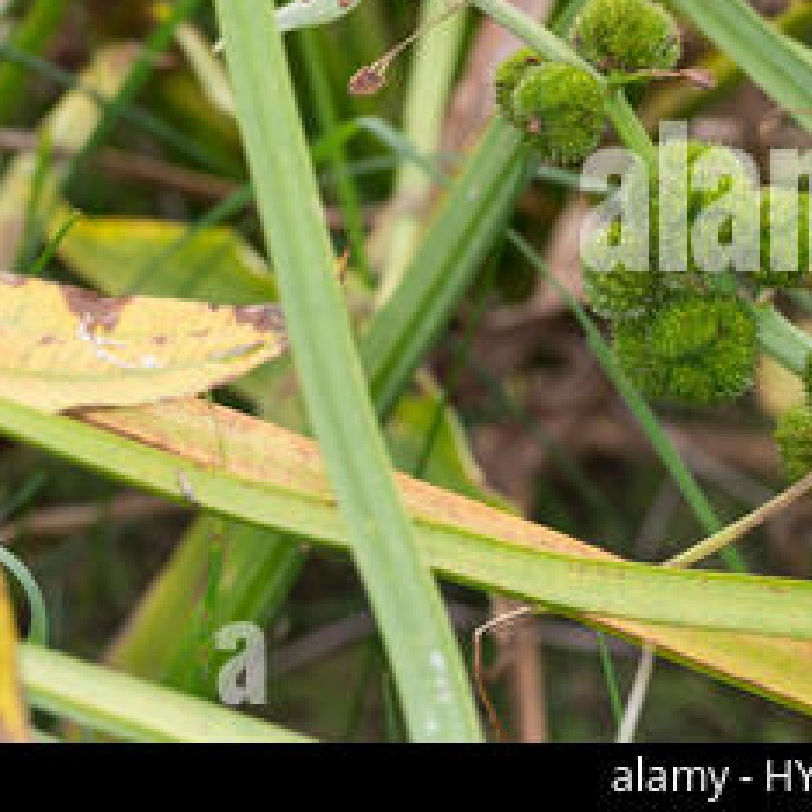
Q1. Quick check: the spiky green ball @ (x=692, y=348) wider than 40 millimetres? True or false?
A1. False.

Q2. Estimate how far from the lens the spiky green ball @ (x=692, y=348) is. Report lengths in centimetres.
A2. About 30.8 centimetres.

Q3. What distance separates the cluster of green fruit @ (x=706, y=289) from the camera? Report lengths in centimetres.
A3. About 31.6 centimetres.

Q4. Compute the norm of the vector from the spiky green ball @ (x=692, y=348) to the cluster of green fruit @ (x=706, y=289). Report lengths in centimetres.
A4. About 1.0 centimetres.

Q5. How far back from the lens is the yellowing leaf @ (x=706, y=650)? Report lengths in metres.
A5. About 0.316 metres.

